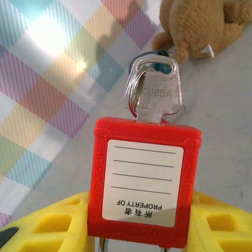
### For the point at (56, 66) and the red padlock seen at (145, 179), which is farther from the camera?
point at (56, 66)

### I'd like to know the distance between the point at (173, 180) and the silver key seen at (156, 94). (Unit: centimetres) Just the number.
3.3

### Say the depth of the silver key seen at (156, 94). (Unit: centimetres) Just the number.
8.0

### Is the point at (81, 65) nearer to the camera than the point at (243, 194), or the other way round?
point at (243, 194)

